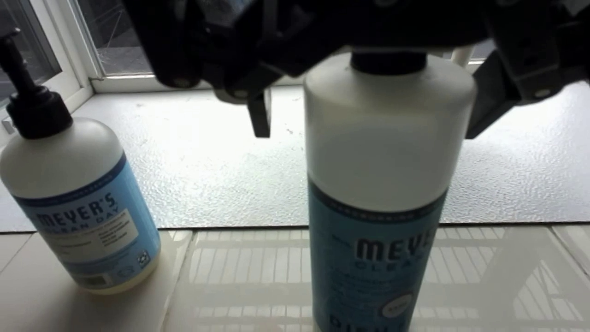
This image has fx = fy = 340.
Prompt: please estimate depth for point (59, 141)
[1] 145 millimeters [2] 237 millimeters
Response: [2] 237 millimeters

Prompt: Camera distance of point (30, 140)?
[1] 343 millimeters [2] 109 millimeters [3] 234 millimeters [4] 160 millimeters
Response: [3] 234 millimeters

Prompt: How far apart are point (30, 140) and point (59, 141) in real space, point to point?
Response: 19 millimeters

